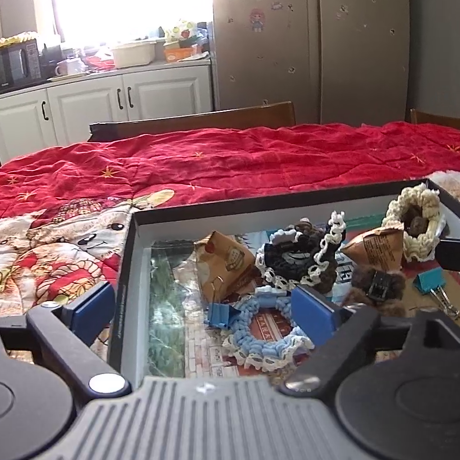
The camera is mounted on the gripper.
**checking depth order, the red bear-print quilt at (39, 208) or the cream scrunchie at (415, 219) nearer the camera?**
the cream scrunchie

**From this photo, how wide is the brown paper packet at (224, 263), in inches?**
1.7 inches

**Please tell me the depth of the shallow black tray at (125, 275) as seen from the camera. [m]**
0.234 meters

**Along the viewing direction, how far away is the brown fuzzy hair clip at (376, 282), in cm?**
20.3 centimeters

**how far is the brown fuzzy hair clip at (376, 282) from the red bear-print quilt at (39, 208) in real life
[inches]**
15.2 inches

